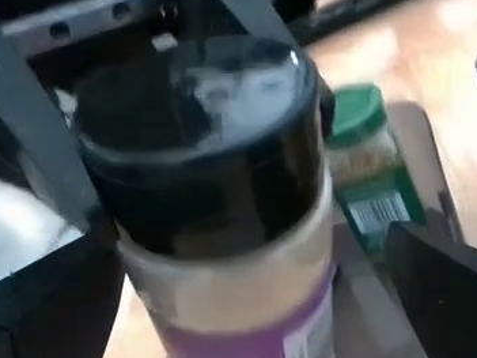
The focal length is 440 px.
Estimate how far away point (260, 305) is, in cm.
8.1
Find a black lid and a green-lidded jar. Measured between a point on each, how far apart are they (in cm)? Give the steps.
Black lid: at (197, 127), depth: about 6.7 cm
Green-lidded jar: at (375, 188), depth: about 24.2 cm
Gap across the image: about 9.4 cm
Depth gap = 24.2 - 6.7 = 17.5 cm
Distance = sqrt(gap across the image^2 + depth gap^2) = sqrt(9.4^2 + 17.5^2) = 19.9 cm
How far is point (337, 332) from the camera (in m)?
0.265
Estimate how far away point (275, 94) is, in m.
0.070
